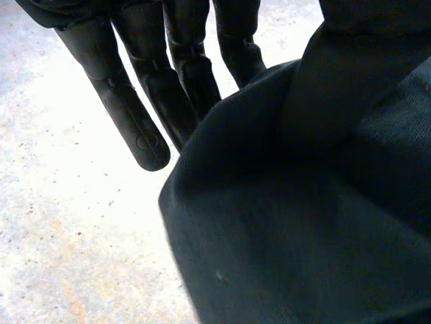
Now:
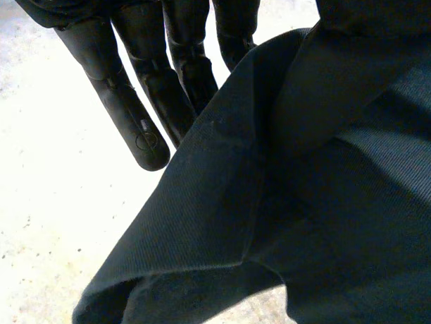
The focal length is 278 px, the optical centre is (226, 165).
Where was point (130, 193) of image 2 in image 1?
[125, 181]
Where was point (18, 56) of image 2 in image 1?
[13, 52]
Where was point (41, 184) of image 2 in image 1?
[41, 174]
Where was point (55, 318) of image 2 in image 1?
[59, 294]
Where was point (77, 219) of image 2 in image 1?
[76, 206]
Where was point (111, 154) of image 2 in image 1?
[106, 145]
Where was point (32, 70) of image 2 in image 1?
[28, 66]
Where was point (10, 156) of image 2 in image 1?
[10, 148]
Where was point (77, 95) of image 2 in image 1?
[71, 89]
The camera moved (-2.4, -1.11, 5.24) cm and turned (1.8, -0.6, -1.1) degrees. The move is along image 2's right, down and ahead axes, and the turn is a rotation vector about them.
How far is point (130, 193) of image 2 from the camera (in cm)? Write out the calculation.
Match in image 1: (125, 181)
Lens distortion: small
Without the rotation = (125, 181) rotated by (-1.8, 0.6, 1.1) degrees = (128, 188)
Disparity in y = 188 - 193 = -5 px, too small to triangulate
Estimated depth ~ 71.9 cm
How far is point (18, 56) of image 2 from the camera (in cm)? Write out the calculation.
Match in image 1: (13, 52)
Lens distortion: small
Without the rotation = (13, 52) rotated by (-1.8, 0.6, 1.1) degrees = (22, 59)
Disparity in x = 22 - 18 = 4 px, too small to triangulate
Estimated depth ~ 86.9 cm
